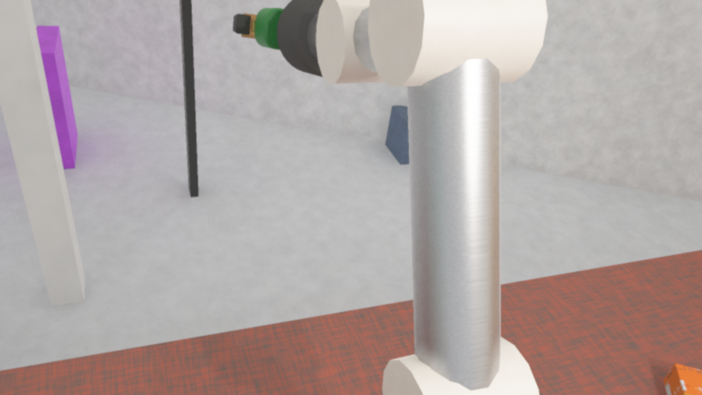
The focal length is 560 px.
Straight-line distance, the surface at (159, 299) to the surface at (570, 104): 2.01m.
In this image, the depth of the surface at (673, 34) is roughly 2.43m.
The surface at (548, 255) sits 2.32m from the camera.
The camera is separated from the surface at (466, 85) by 0.27m.
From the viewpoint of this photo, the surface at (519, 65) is 0.29m away.
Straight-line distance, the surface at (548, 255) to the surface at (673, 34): 1.10m.
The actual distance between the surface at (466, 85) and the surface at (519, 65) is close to 0.03m.
